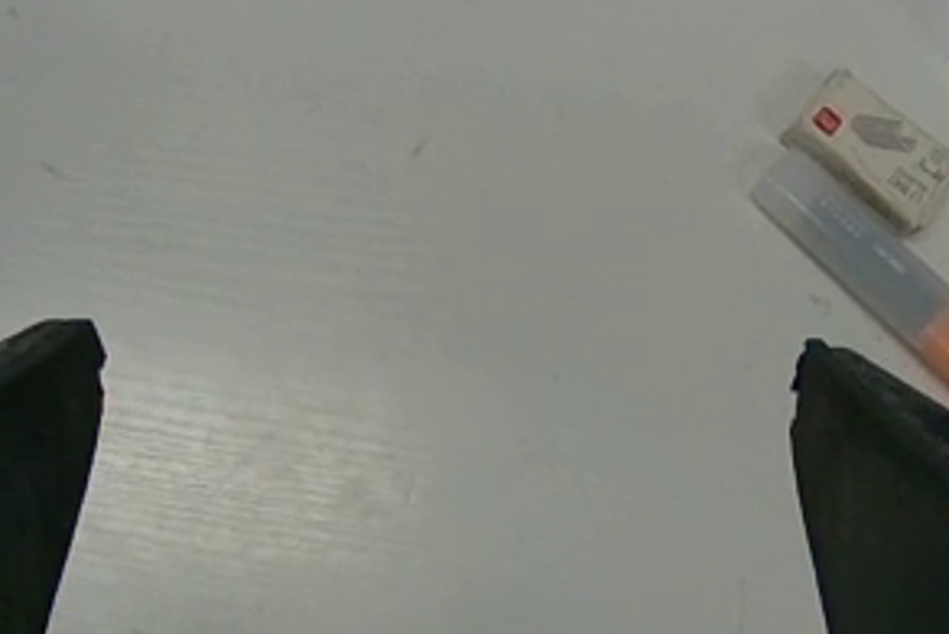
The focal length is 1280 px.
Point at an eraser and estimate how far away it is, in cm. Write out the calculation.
Location: (856, 134)
Opposite edges: (810, 102), (941, 203)
Apparent span = sqrt((941 - 810)^2 + (203 - 102)^2) = 165 px
Physical span ≈ 5.5 cm
Depth = focal length * physical span / apparent span = 1280 * 5.5 / 165 = 42.7 cm
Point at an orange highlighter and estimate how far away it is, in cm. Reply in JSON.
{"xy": [827, 222], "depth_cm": 42.1}
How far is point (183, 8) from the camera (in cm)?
42.7
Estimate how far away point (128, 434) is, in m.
0.385
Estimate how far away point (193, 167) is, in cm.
41.2
